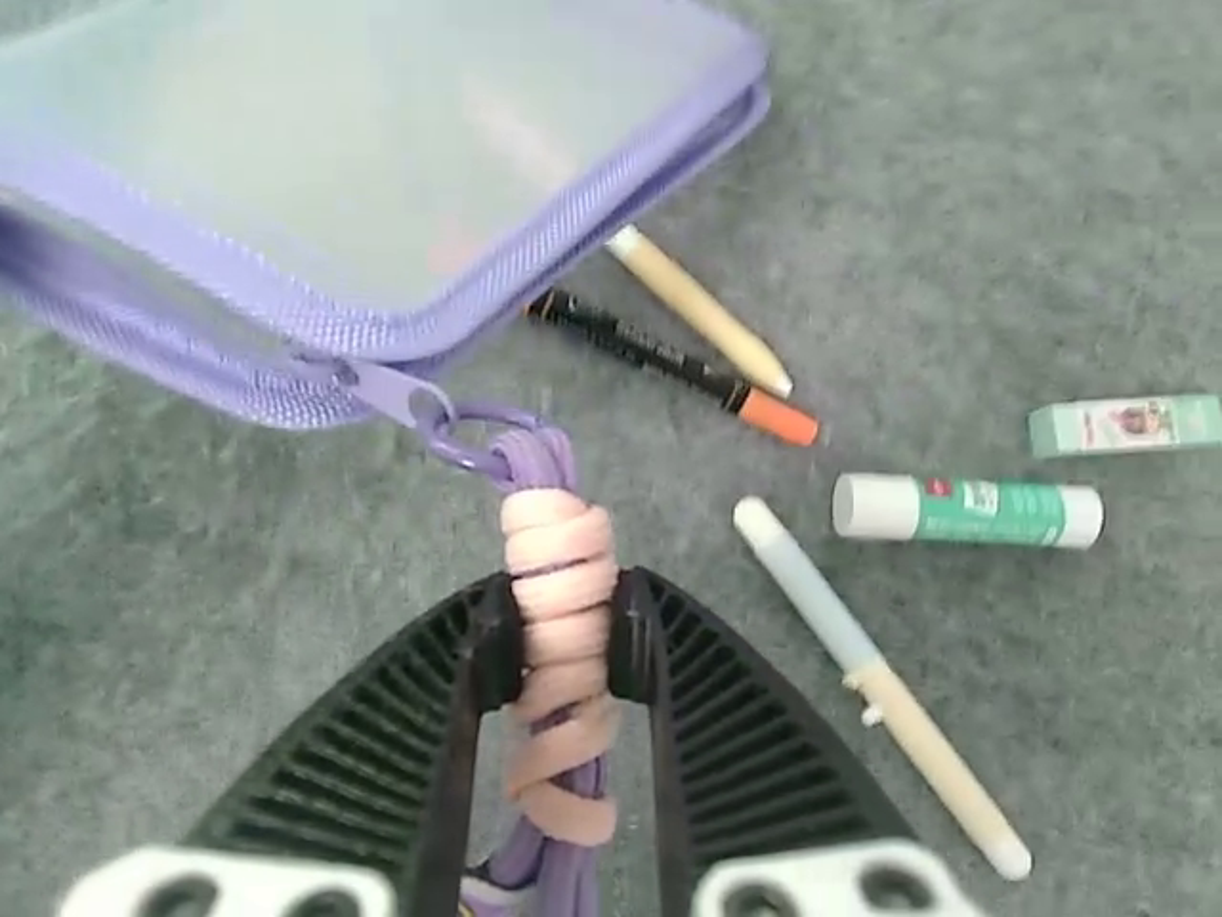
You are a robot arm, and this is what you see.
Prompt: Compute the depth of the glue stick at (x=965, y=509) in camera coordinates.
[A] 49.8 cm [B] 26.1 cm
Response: B

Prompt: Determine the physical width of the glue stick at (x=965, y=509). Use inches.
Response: 0.7 in

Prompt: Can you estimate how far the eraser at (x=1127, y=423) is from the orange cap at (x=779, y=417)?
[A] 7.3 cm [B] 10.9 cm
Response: B

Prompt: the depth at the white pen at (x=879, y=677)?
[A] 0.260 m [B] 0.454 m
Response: A

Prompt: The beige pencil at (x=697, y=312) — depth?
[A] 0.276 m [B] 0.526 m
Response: A

